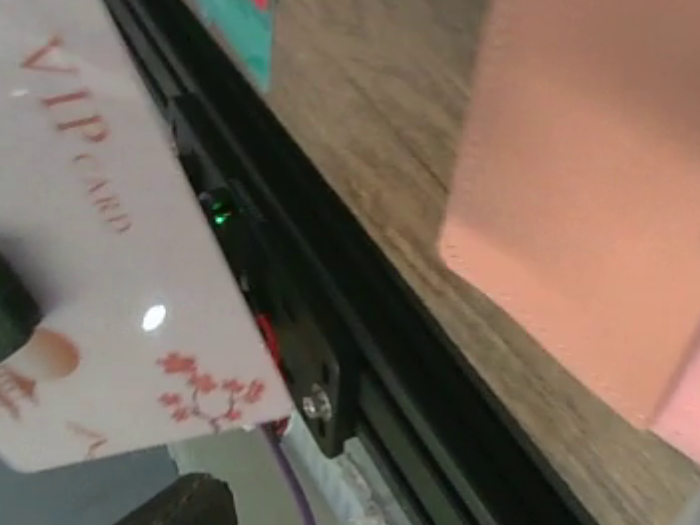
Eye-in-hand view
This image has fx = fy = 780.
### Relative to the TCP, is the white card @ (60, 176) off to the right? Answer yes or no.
no

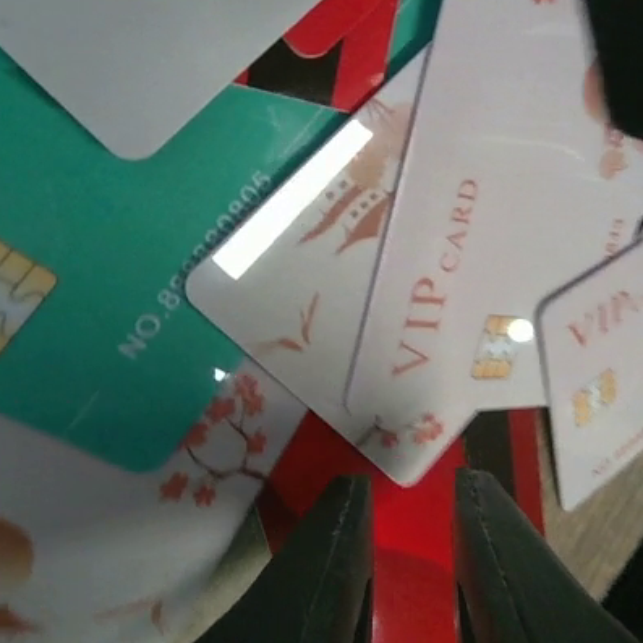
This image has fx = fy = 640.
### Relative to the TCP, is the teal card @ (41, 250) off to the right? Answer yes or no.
no

